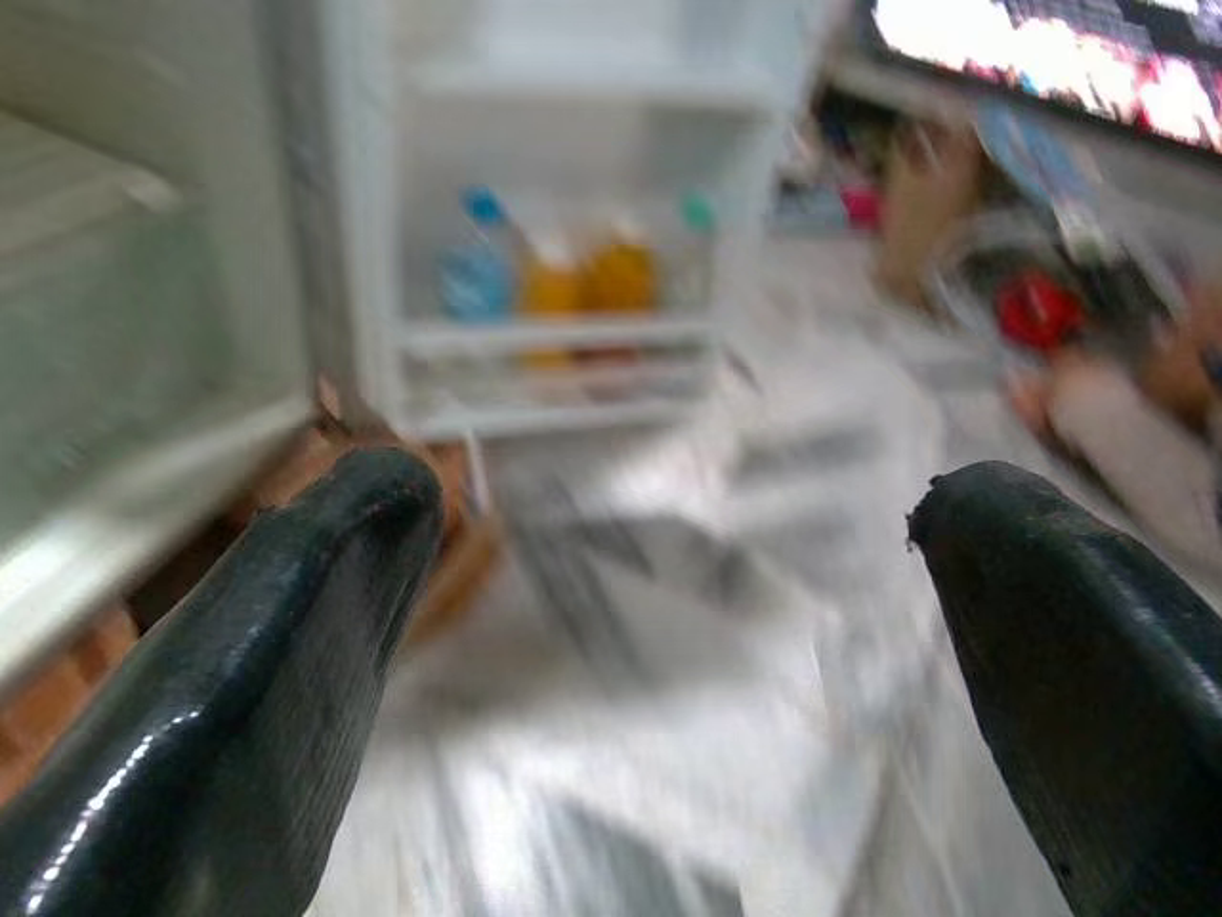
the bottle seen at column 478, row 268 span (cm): 12.6
